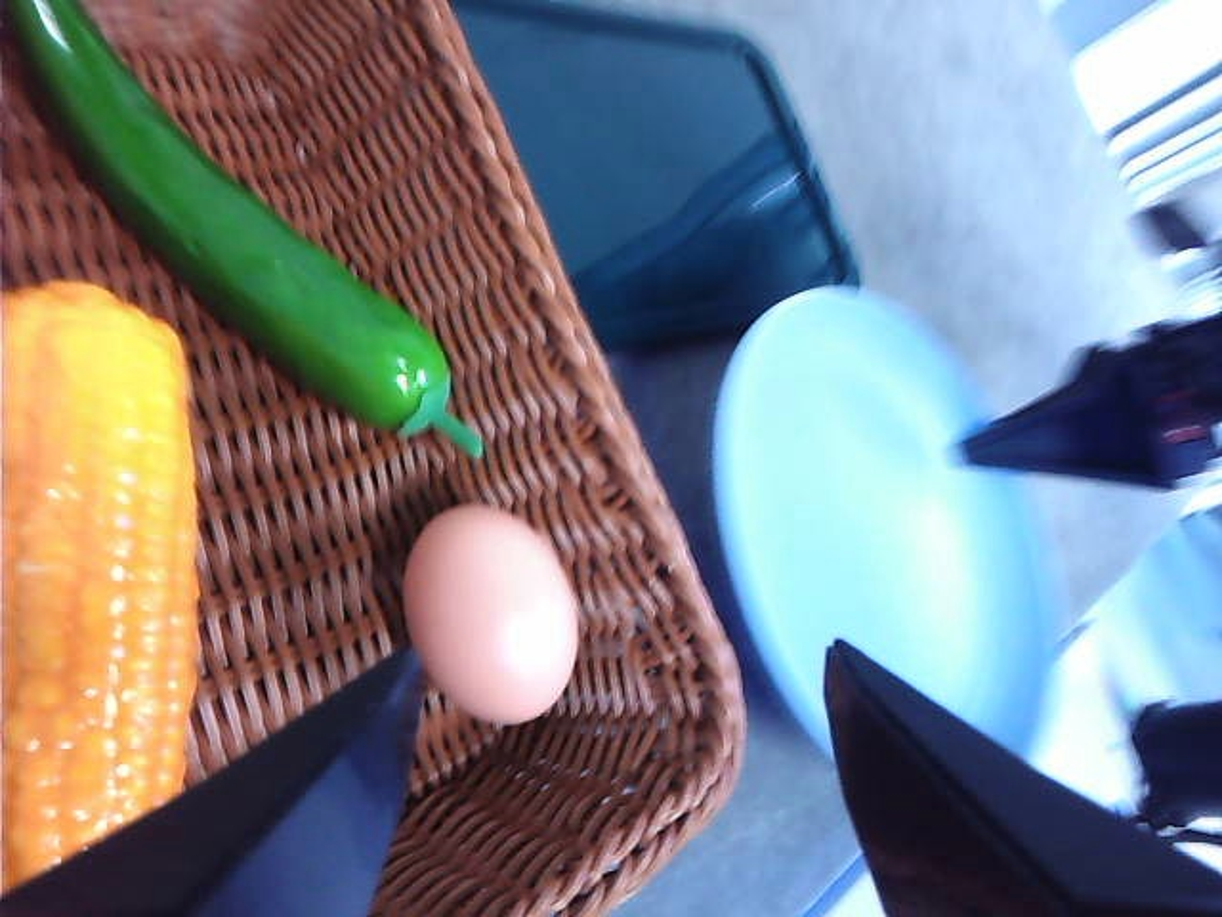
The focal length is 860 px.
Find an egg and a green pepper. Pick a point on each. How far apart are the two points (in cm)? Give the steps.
Egg: at (489, 602), depth ~ 22.3 cm
Green pepper: at (340, 339), depth ~ 22.6 cm
Gap in the image plane ~ 7.9 cm
Depth gap = 22.6 - 22.3 = 0.3 cm
Distance = sqrt(gap in the image plane**2 + depth gap**2) = sqrt(7.9**2 + 0.3**2) = 7.9 cm
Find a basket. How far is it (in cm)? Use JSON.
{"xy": [350, 109], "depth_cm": 26.9}
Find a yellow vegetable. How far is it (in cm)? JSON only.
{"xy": [100, 472], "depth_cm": 16.7}
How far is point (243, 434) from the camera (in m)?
0.235
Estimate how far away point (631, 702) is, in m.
0.249
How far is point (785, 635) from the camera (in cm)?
35.0
